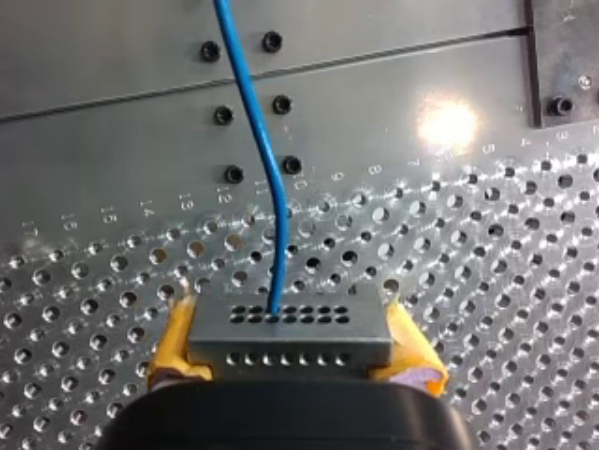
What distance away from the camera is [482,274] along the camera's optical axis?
0.312m

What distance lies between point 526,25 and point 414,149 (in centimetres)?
8.2

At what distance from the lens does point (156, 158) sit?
0.933 feet

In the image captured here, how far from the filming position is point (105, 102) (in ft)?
0.911

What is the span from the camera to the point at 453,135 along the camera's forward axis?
29.8cm

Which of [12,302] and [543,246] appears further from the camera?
[543,246]

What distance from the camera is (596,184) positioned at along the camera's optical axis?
1.018ft

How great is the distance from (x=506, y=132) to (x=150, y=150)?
18.4cm

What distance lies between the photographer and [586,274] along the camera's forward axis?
0.318m

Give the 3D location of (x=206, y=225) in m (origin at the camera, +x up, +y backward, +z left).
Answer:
(0.000, -0.293, 0.049)

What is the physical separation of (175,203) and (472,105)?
16.2cm

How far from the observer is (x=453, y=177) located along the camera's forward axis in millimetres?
302

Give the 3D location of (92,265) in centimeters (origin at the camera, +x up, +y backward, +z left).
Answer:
(-2.1, -29.0, 10.8)

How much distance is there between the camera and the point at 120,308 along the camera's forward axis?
295 mm

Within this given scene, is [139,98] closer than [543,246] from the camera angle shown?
Yes

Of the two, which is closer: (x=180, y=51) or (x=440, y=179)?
(x=180, y=51)

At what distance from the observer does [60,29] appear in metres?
0.270

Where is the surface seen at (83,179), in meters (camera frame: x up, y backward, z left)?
(0.023, -0.282, 0.109)

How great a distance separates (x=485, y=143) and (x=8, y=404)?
289 mm

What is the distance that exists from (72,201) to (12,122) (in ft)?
0.153

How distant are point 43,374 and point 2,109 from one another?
0.453ft
